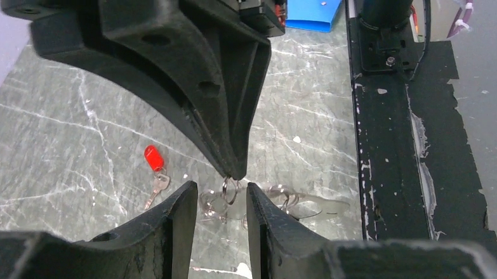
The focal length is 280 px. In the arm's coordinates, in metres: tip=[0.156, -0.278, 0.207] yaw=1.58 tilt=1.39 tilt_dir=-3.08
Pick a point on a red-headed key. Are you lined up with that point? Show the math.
Red-headed key: at (151, 153)
Where the gripper would land if lowered vertically: (221, 185)
Offset right in the picture ≈ -0.168 m
Offset up in the picture ≈ 0.136 m
Picture right, in the arm's axes = (cos(yaw), sin(yaw)) = (cos(1.58), sin(1.58)) = (-0.009, 1.000)
Picture up, in the arm's axes = (-sin(yaw), cos(yaw)) = (-1.000, -0.009)
Move = offset right * picture right + offset up * picture up = -0.168 * (-0.009, 1.000) + 0.136 * (-1.000, -0.009) = (-0.134, -0.169) m
Goal = tip + move = (0.156, -0.278) + (-0.134, -0.169) = (0.022, -0.447) m
Distance to move = sqrt((-0.134)^2 + (-0.169)^2) = 0.216 m
Lined up (within 0.02 m)? 0.216 >= 0.02, so no
